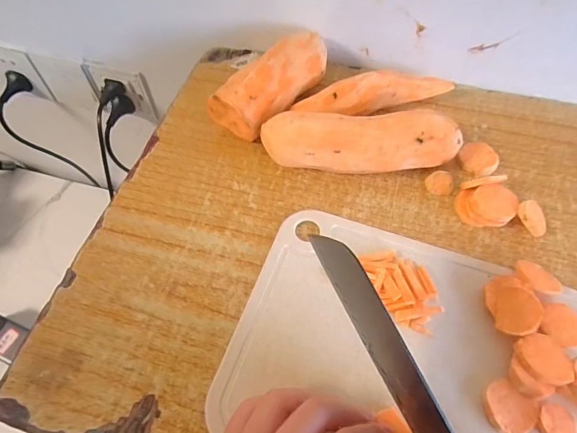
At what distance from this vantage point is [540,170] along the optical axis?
325mm

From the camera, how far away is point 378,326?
0.26 m

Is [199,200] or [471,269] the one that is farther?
[199,200]

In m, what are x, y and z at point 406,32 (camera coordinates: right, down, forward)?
(0.106, -0.166, 0.340)

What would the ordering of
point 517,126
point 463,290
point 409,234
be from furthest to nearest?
point 517,126
point 409,234
point 463,290

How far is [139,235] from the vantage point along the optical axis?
0.29 m

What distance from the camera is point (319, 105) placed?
32.2 cm

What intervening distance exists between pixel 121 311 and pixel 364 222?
0.19 metres

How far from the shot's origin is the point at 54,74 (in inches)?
18.78

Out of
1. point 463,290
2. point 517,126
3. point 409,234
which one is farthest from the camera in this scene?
point 517,126

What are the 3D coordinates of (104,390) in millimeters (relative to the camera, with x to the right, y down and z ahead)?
(-116, 110, 239)

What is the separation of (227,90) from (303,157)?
0.263ft

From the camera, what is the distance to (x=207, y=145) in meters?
0.34

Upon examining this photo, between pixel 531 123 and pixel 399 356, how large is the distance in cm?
25.2

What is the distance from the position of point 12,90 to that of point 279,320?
0.46 meters

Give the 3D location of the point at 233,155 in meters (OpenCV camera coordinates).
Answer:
(-0.049, -0.054, 0.333)

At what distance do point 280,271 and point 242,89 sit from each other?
0.15m

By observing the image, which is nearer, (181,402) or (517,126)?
(181,402)

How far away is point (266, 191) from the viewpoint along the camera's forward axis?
0.32 meters

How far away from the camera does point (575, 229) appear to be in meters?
0.30

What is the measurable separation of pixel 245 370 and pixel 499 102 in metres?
0.33

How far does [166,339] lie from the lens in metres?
0.26

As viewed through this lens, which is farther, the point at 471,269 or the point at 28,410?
the point at 471,269
